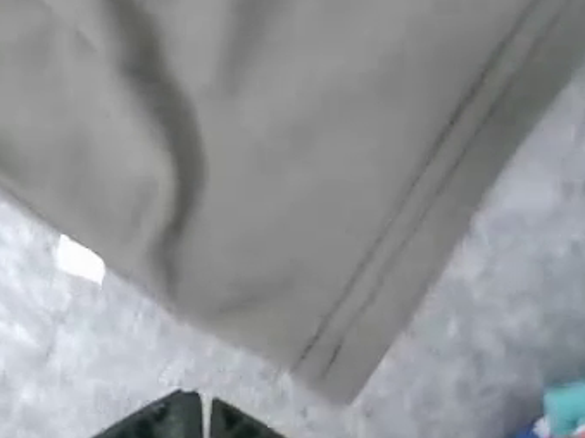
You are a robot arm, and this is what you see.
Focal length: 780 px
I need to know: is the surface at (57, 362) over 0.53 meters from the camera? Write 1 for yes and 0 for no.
0
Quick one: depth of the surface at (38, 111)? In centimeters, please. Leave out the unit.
21.1
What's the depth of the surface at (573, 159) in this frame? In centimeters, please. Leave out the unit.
22.7
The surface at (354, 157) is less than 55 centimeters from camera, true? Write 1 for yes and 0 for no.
1
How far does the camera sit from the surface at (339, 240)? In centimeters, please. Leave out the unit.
22.8
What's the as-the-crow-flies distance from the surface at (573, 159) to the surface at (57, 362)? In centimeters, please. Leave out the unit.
16.1
